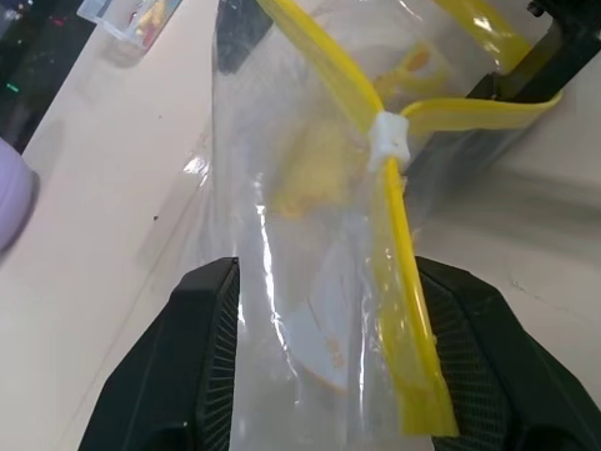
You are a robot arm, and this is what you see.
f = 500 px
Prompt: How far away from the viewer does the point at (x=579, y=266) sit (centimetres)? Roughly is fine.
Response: It's roughly 13 cm from the lens.

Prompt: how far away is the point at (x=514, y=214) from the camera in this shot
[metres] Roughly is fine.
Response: Its depth is about 0.15 m.

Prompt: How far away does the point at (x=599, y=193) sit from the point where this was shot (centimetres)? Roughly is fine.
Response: Somewhere near 14 cm.

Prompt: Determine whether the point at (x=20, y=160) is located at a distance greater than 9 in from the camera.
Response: yep

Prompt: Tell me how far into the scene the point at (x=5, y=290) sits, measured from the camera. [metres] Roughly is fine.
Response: Somewhere near 0.39 m.

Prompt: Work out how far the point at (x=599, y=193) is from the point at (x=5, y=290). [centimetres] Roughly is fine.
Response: Straight line: 42 cm.

